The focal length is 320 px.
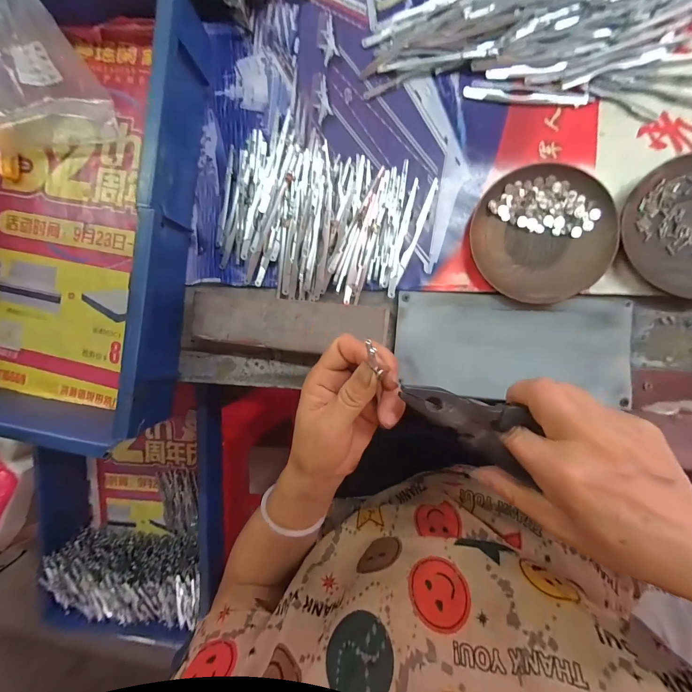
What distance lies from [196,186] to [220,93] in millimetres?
98

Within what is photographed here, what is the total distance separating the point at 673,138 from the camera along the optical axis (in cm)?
26.9

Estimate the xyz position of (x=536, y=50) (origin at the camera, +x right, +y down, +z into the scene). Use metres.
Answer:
(0.165, -0.255, 0.275)

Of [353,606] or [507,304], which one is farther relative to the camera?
[507,304]

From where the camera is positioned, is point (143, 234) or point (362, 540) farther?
point (362, 540)

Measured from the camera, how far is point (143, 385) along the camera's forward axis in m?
0.276

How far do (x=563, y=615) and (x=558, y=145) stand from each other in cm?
37.3

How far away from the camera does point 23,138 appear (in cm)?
34.5

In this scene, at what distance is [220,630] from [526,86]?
1.769ft

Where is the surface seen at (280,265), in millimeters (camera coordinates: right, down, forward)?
(-65, -79, 312)

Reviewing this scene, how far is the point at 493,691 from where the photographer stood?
7.91 inches

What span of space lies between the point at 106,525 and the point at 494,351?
0.695 metres

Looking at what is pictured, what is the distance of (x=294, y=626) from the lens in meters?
0.250

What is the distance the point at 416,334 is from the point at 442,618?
224 mm

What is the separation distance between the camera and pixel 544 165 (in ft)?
0.916

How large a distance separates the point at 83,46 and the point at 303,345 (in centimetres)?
40.7

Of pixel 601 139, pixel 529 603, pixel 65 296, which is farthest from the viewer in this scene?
pixel 65 296

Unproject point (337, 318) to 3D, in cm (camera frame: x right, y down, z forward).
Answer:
(-0.8, -2.5, 28.5)

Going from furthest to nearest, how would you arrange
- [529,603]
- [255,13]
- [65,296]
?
[65,296] → [255,13] → [529,603]

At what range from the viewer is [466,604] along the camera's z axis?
9.66 inches

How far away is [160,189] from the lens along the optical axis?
271 mm

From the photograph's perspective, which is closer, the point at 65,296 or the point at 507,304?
the point at 507,304

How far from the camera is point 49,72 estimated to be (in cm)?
32.2
